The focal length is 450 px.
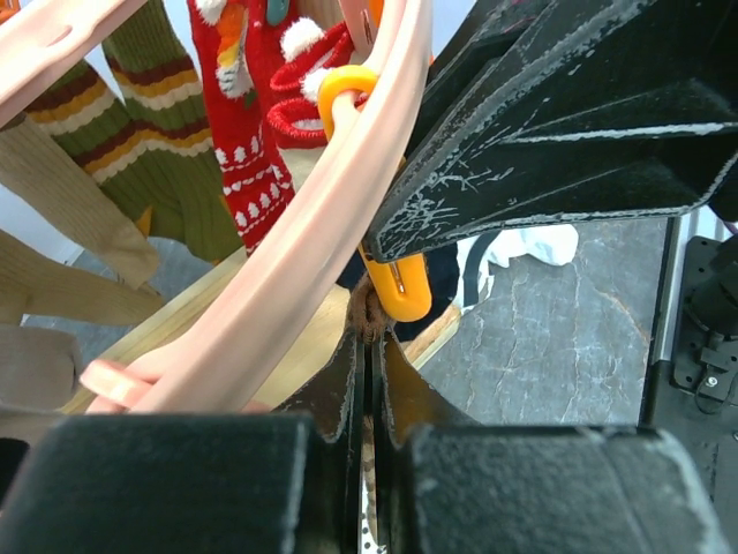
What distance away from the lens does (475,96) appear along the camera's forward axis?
87 mm

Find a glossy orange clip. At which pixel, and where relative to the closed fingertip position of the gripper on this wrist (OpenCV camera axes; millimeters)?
(404, 294), offset (9, -14, -28)

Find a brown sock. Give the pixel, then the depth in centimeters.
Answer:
(367, 314), 13.5 centimeters

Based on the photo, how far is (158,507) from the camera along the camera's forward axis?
3.0 cm

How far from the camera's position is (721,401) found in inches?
17.81

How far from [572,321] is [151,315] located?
473 millimetres

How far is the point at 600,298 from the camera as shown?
1.727 feet

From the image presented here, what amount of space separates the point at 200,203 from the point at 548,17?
0.385 m

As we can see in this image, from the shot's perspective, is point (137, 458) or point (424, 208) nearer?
point (137, 458)

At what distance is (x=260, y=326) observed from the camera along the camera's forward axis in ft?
0.243

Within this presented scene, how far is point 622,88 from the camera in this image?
0.291 feet

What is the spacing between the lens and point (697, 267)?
1.713 feet

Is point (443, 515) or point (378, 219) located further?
point (378, 219)

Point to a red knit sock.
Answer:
(236, 139)

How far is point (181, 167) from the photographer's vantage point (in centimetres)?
37.3

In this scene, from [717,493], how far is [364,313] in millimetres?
475

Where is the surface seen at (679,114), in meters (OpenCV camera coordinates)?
(0.061, -0.033, 0.090)

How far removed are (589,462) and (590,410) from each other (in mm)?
499

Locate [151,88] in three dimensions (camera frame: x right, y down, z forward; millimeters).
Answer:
(-152, -130, 304)

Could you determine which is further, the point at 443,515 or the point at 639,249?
the point at 639,249
